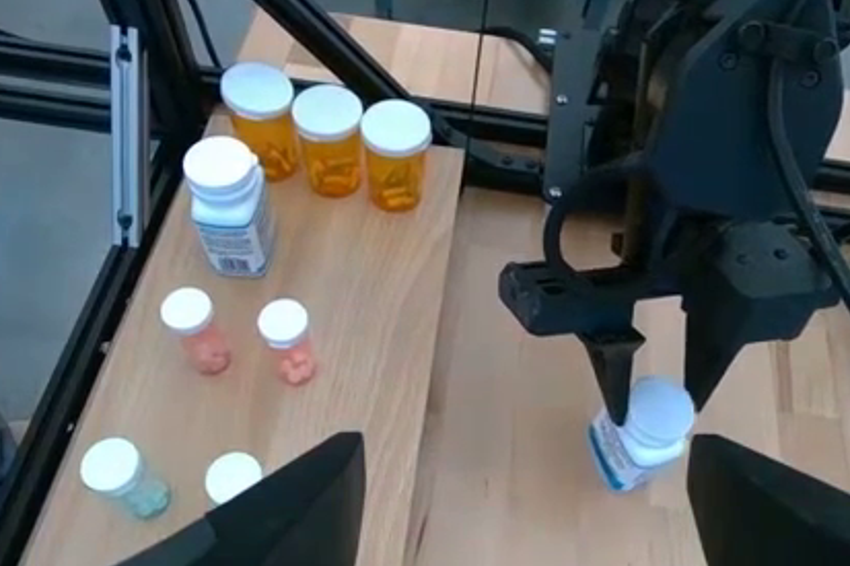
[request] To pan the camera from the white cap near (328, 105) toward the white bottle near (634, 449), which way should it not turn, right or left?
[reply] left
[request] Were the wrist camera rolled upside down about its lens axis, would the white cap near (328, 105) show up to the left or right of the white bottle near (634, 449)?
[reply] right
